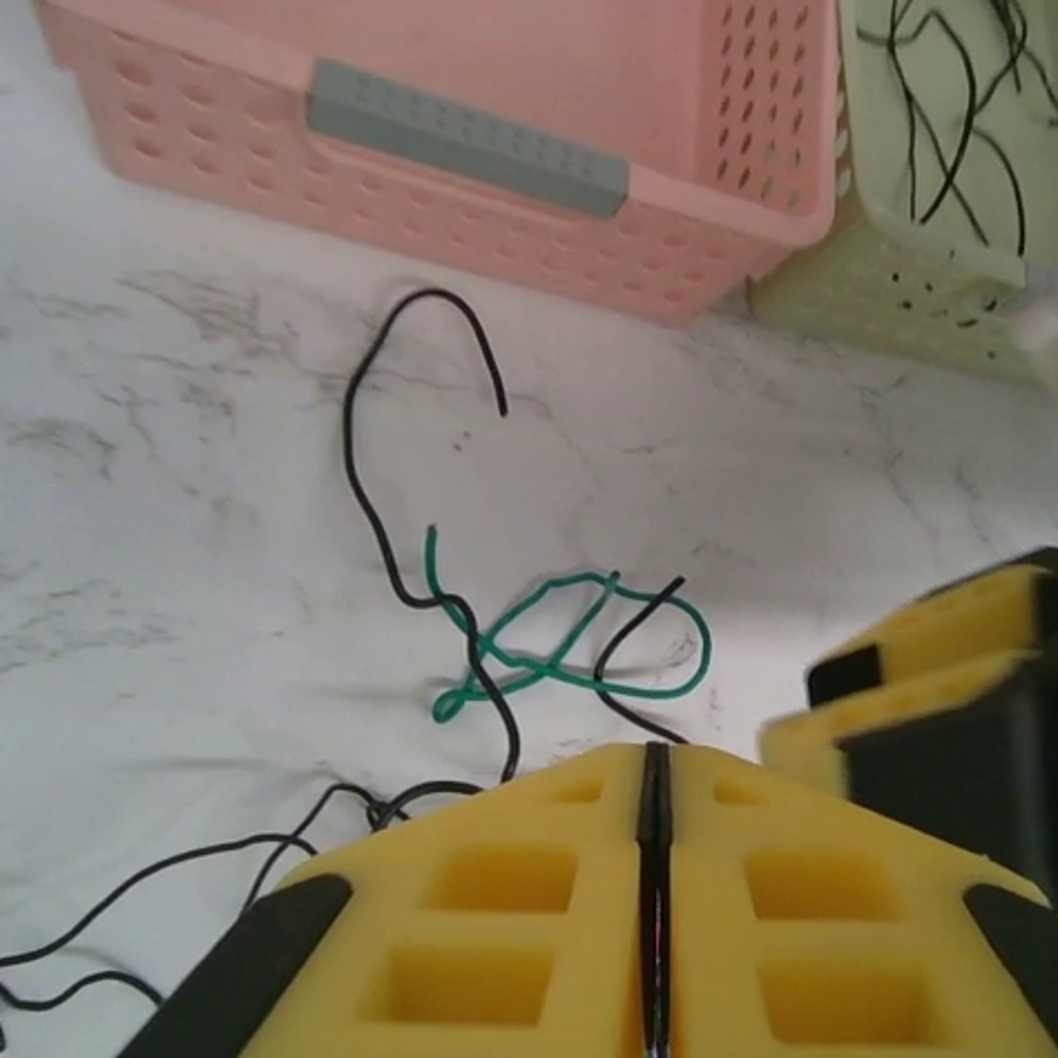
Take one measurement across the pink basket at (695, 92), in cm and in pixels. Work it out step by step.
True size ≈ 21.0 cm
Edge pixels: (106, 155), (831, 155)
Size in the image = 831 − 106 = 725 px
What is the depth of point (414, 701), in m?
0.253
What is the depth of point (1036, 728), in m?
0.142
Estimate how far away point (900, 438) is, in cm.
35.3
